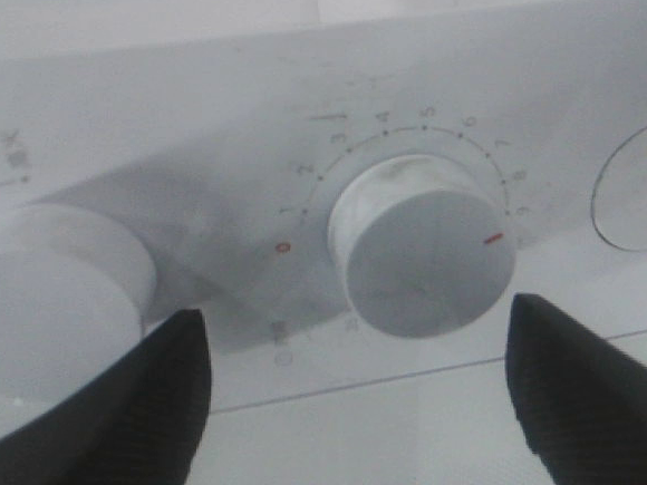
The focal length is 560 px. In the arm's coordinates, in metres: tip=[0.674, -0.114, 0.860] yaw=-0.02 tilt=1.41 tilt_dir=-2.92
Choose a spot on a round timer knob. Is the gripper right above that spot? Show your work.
Round timer knob: at (423, 245)
Going straight down, the gripper lands at: (389, 336)
Offset right in the image ≈ -0.001 m
Offset up in the image ≈ 0.023 m
Image right, in the arm's axes = (cos(yaw), sin(yaw)) = (cos(-0.02), sin(-0.02)) = (1.000, -0.020)
Image up, in the arm's axes = (-sin(yaw), cos(yaw)) = (0.020, 1.000)
Move = offset right × image right + offset up × image up = -0.001 × (1.000, -0.020) + 0.023 × (0.020, 1.000) = (-0.001, 0.023) m
New position = tip + move = (0.674, -0.114) + (-0.001, 0.023) = (0.673, -0.091) m
Length of the move = √((-0.001)² + 0.023²) = 0.023 m
Lined up (within 0.02 m)? 0.023 ≥ 0.02, so no
